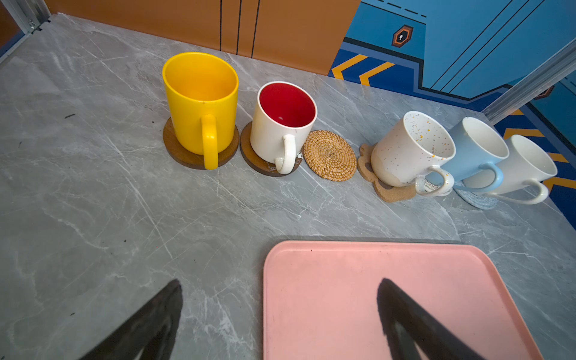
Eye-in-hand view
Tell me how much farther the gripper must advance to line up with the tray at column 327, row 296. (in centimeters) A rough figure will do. 10 cm
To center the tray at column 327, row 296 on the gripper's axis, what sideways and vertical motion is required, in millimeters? Right by 60 mm, down by 148 mm
